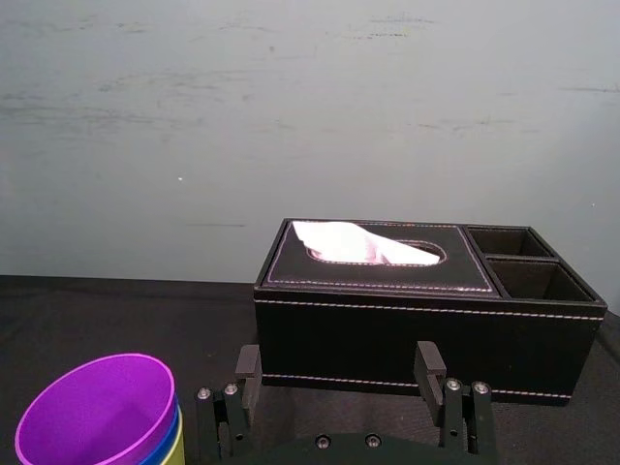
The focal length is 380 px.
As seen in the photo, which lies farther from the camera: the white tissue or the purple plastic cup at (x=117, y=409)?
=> white tissue
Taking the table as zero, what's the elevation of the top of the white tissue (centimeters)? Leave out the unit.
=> 11.1
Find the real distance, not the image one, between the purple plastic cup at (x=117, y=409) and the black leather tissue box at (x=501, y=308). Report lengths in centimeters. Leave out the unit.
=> 24.3
